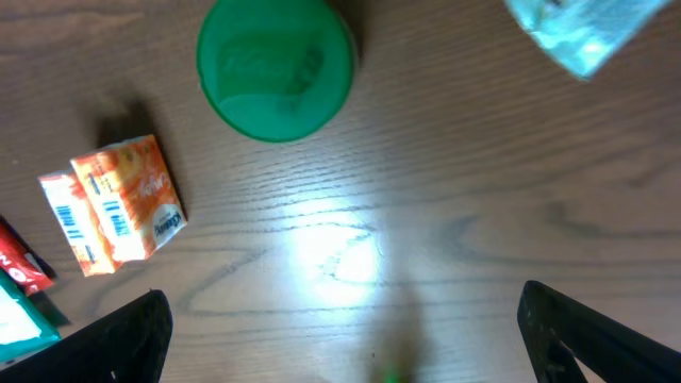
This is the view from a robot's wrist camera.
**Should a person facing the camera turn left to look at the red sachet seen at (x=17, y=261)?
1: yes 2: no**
2: no

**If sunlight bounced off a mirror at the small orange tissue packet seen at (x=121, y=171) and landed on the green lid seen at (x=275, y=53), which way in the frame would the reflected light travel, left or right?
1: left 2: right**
2: right

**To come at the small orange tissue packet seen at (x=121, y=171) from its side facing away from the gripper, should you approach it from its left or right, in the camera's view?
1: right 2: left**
2: left

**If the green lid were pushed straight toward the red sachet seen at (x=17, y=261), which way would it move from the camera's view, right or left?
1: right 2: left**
2: left

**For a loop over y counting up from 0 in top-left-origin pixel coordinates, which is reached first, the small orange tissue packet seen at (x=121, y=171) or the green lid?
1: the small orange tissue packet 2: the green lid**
2: the green lid

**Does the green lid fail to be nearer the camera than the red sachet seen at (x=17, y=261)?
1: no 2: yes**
1: no

